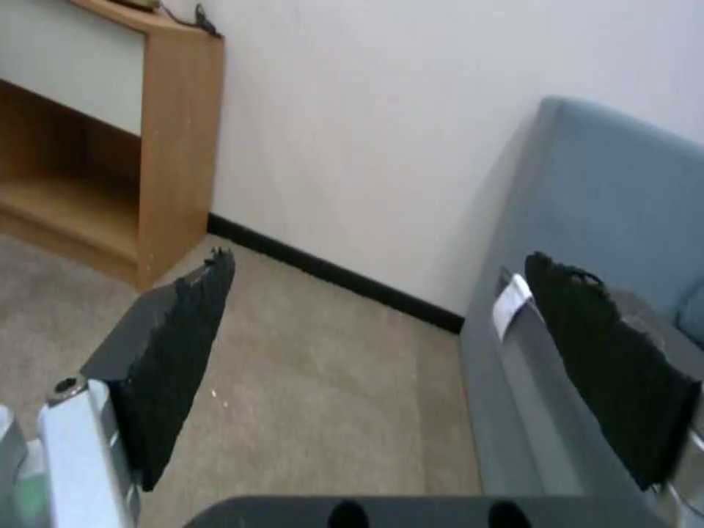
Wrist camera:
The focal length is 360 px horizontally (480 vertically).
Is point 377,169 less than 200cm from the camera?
yes
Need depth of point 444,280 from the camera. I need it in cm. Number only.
110.7
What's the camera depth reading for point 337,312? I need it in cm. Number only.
102.7
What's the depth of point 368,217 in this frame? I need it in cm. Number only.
107.2
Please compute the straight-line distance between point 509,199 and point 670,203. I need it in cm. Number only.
34.5
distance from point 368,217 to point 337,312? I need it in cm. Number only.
23.1
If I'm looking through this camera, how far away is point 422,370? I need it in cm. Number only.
95.1
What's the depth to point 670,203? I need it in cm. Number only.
82.0
